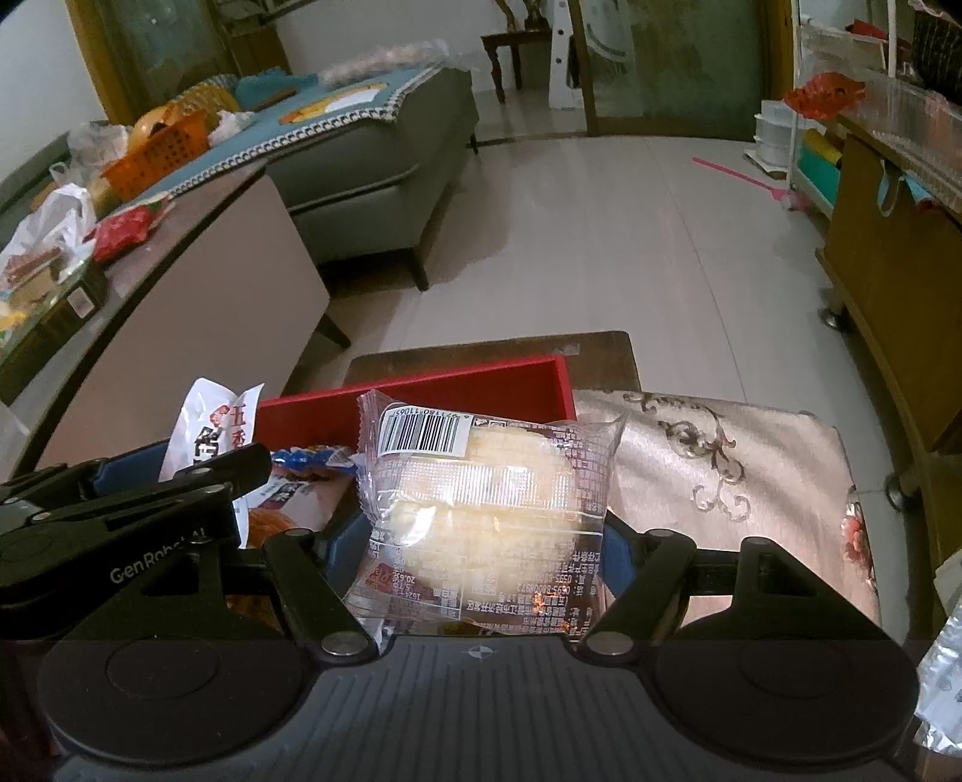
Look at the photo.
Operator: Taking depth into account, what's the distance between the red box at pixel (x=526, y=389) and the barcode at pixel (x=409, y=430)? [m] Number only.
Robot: 0.155
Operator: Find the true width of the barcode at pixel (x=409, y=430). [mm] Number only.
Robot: 13
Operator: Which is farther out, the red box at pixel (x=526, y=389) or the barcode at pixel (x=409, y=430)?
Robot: red box
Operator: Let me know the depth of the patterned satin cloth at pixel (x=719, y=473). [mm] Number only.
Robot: 258
